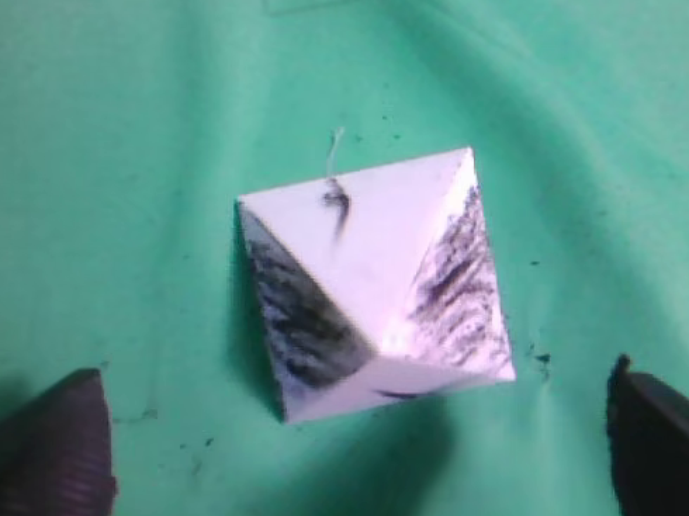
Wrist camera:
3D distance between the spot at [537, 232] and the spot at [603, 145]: 1.1 in.
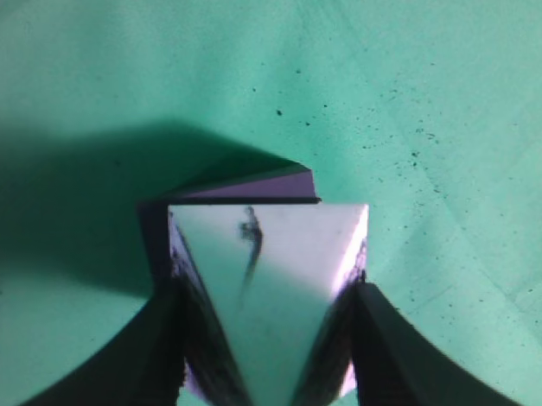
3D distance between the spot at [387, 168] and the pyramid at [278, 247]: 4.4 in.
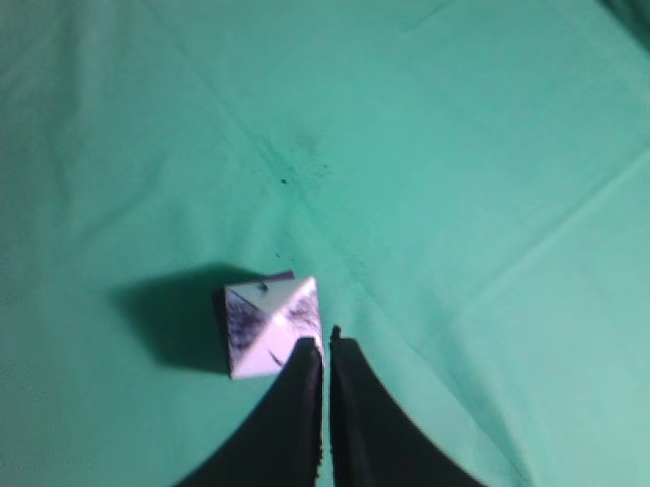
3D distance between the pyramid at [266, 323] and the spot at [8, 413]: 8.1 in.
